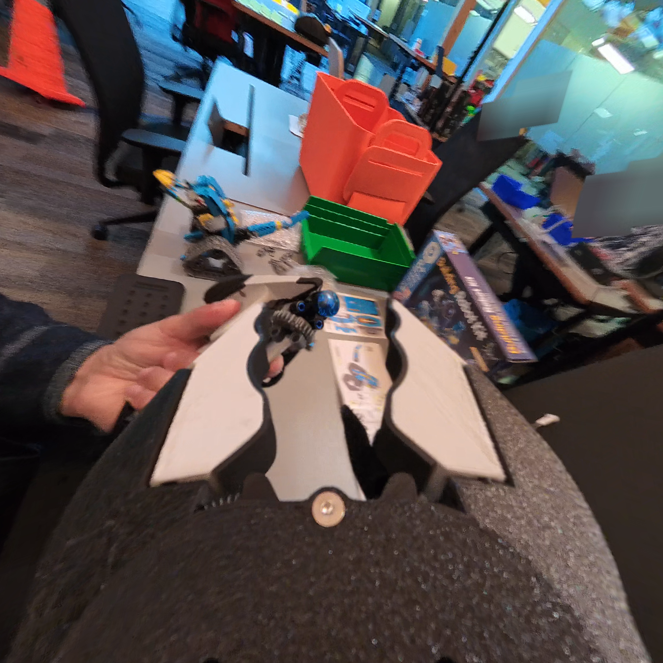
<question>Guess how far the spot at pixel (x=486, y=159) is from the lens.</question>
<answer>1.133 metres</answer>
<question>Judge whether the spot at pixel (x=534, y=19) lies more than 2 metres away from the camera.</question>
<answer>yes</answer>
<question>Identify whichever of the spot at pixel (x=162, y=499) and the spot at pixel (x=402, y=239) lies farther from the camera.</question>
<answer>the spot at pixel (x=402, y=239)</answer>
<question>how far between the spot at pixel (x=402, y=239) and the spot at pixel (x=486, y=159)</question>
<answer>0.692 metres</answer>
<question>How far does the camera sit from the spot at pixel (x=388, y=289)?</question>
<answer>0.784 metres</answer>
<question>Give the depth of the spot at pixel (x=21, y=458) relative to the camera.</question>
<answer>0.317 metres</answer>
<question>what is distance of the spot at pixel (x=626, y=57) to the camera</question>
<answer>3.242 metres</answer>
<question>If I drew a straight line from the spot at pixel (x=388, y=289) to the spot at pixel (x=21, y=458), how long would it be?</question>
<answer>0.742 metres</answer>
